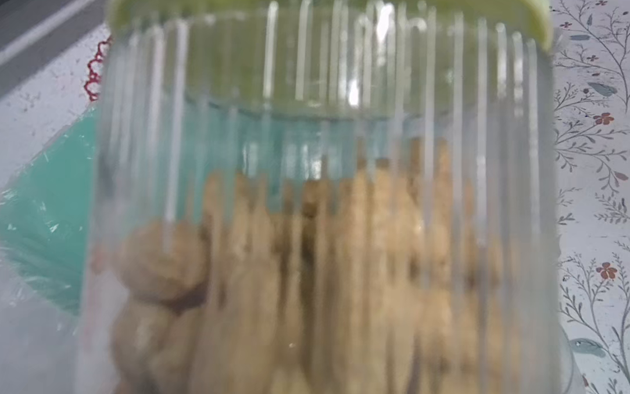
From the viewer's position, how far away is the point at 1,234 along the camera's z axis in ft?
0.647

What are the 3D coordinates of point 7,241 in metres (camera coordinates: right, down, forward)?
(-0.151, 0.019, 0.195)

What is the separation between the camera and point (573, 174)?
40.5 centimetres

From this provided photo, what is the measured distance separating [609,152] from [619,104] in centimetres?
7.3

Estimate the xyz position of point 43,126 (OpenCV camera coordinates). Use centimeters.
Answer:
(-29.4, -7.3, 42.0)

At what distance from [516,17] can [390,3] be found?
0.021 m

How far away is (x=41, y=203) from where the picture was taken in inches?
9.04

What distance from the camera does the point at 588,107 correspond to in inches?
17.58

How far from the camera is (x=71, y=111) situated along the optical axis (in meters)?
0.440

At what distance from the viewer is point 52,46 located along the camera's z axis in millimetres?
415

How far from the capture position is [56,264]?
0.205m

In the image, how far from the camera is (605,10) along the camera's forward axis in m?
0.533
